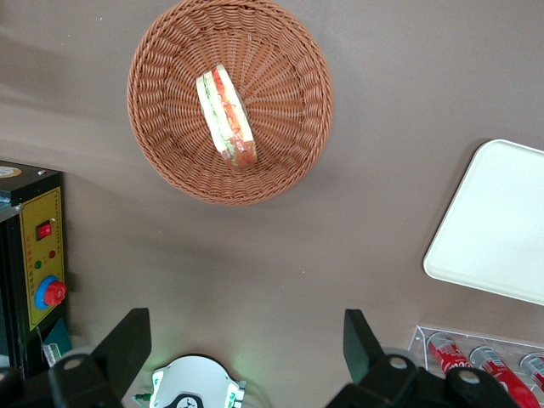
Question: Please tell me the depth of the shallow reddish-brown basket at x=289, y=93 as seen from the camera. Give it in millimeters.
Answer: 500 millimeters

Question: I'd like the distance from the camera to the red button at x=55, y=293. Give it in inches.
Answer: 22.4 inches

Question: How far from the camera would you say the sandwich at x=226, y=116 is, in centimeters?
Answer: 43.1 centimeters

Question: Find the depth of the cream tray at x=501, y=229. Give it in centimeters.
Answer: 58.3 centimeters

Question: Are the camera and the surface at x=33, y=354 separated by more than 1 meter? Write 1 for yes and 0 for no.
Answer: 0

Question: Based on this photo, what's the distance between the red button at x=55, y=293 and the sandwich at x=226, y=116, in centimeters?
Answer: 43.7 centimeters

